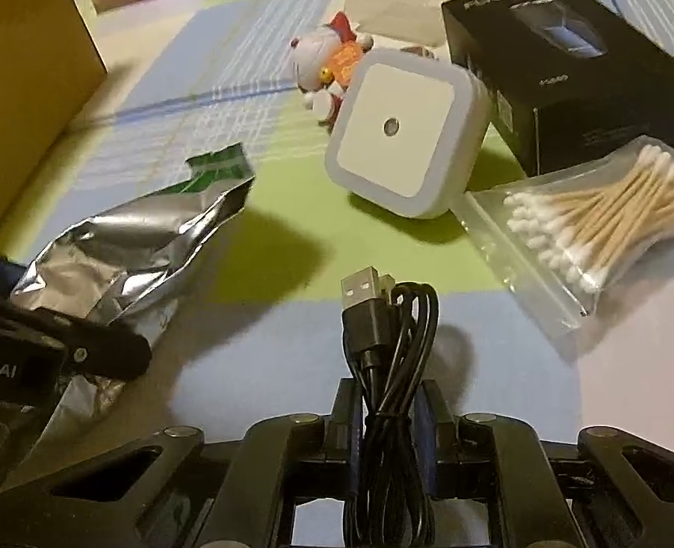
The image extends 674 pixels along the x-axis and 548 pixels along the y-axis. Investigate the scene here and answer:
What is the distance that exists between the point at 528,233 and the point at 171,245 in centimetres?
13.2

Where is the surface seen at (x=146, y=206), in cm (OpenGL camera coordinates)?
(-7.3, 2.5, -20.3)

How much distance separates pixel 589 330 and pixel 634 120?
3.87 inches

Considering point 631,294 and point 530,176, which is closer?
point 631,294

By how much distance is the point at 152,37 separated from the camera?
0.476 metres

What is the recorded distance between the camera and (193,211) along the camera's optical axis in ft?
0.663

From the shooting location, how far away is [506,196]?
8.22 inches

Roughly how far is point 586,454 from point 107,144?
0.367 metres

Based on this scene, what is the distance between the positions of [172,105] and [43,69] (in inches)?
4.58

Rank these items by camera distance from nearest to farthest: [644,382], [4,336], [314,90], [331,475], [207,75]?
[331,475] < [4,336] < [644,382] < [314,90] < [207,75]

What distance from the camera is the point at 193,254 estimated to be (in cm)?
20.0

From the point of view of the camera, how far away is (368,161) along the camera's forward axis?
0.232 meters

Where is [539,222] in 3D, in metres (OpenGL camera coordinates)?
(0.074, 0.019, -0.195)

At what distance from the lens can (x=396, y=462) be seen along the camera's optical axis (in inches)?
4.79

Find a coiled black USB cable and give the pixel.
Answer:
(389, 319)

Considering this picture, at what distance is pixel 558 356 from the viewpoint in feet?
0.592

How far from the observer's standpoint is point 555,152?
21.7 cm

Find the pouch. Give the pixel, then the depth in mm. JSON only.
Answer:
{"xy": [128, 259], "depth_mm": 198}

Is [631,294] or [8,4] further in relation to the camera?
[8,4]
